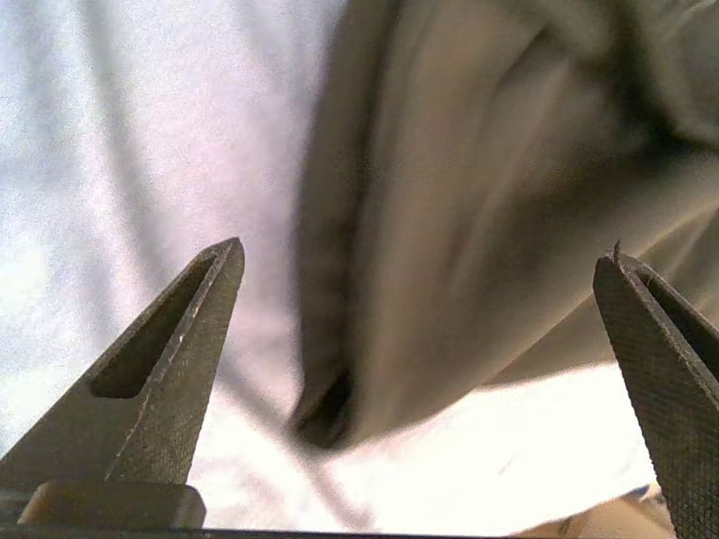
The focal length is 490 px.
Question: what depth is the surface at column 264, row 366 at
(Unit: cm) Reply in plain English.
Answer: The z-distance from the camera to the surface at column 264, row 366 is 26.2 cm.

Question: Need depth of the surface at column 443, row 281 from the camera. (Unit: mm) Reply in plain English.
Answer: In this image, the depth of the surface at column 443, row 281 is roughly 277 mm.

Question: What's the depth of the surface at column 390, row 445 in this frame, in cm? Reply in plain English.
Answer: Seen from the camera, the surface at column 390, row 445 lies at a depth of 30.9 cm.

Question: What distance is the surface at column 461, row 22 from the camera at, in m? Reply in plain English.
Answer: In this image, the depth of the surface at column 461, row 22 is roughly 0.224 m.

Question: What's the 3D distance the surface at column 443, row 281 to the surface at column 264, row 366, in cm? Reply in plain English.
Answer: A string stretched from the surface at column 443, row 281 to the surface at column 264, row 366 would measure 10.9 cm.

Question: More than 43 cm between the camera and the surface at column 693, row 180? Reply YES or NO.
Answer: NO.

